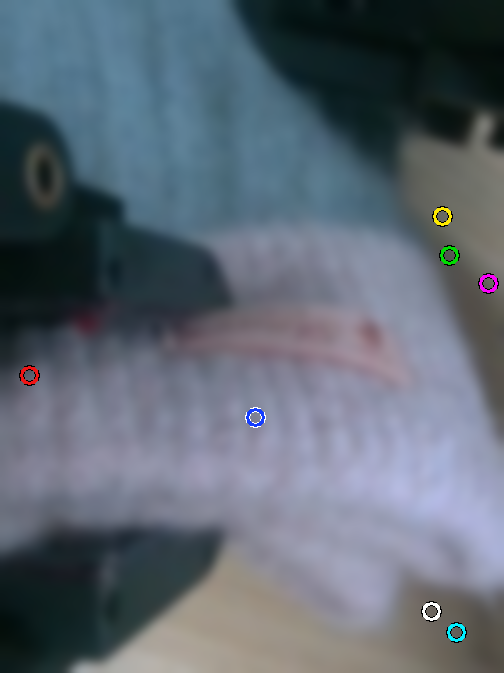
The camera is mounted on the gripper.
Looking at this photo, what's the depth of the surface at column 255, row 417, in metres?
0.090
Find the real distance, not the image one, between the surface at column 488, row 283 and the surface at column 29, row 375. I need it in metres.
0.143
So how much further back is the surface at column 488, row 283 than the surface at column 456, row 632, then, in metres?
0.031
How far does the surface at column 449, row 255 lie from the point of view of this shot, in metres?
0.191
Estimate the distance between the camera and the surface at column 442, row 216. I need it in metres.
0.192
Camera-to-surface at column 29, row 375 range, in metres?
0.082
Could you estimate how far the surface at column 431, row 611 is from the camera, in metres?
0.164
